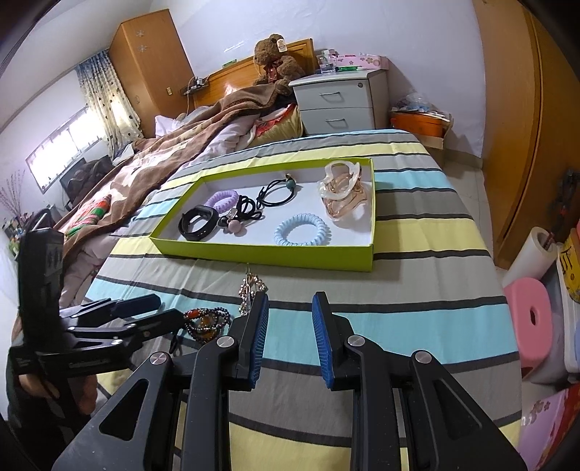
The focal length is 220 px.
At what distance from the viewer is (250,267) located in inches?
8.79

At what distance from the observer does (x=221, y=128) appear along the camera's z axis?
844mm

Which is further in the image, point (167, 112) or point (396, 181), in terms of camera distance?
point (167, 112)

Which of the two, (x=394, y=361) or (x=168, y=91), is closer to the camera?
(x=394, y=361)

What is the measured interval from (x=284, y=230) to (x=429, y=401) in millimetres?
209

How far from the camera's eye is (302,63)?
1.054m

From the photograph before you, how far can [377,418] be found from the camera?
0.043 metres

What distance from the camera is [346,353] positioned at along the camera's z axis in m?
0.075

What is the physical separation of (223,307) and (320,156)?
0.289m

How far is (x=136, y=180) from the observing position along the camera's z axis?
76.6 cm

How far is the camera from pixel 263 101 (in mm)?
1038

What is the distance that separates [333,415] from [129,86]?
117.29 inches

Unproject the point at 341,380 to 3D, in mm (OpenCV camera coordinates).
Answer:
(18, 47, 65)

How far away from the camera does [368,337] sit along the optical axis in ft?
0.476

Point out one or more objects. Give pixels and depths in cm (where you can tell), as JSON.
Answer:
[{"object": "pink stool", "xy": [533, 319]}, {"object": "nightstand", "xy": [341, 101], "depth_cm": 85.7}, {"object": "lime-green tray", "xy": [268, 254], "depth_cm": 20.1}, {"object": "amber stone", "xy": [205, 321], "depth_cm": 18.0}, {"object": "brown blanket", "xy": [163, 152]}, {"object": "gold chain bracelet", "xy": [250, 286]}]

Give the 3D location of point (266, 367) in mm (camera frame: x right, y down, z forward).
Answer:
(-16, 93, 148)

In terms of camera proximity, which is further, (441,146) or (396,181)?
(441,146)

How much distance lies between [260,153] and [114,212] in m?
0.637
